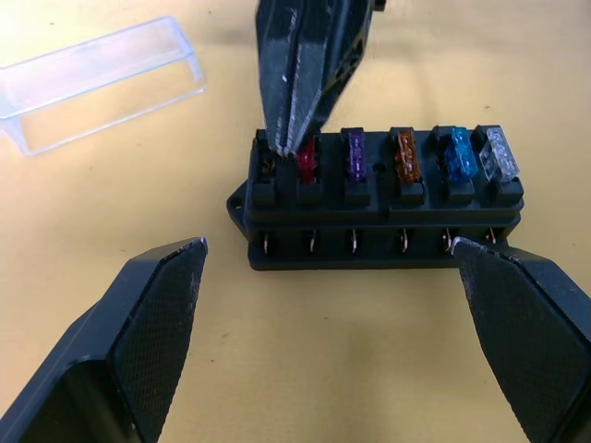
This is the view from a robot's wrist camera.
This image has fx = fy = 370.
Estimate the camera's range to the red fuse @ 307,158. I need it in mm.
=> The scene depth at the red fuse @ 307,158 is 119 mm.
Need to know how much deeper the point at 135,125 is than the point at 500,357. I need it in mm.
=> From the camera, the point at 135,125 is more distant than the point at 500,357 by 96 mm.
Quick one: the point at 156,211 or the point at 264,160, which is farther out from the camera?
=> For the point at 264,160 versus the point at 156,211, the deeper object is the point at 156,211.
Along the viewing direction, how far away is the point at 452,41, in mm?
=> The depth of the point at 452,41 is 199 mm.
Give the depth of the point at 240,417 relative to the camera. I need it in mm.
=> From the viewpoint of this photo, the point at 240,417 is 110 mm away.
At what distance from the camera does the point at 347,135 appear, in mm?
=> The point at 347,135 is at a depth of 126 mm.
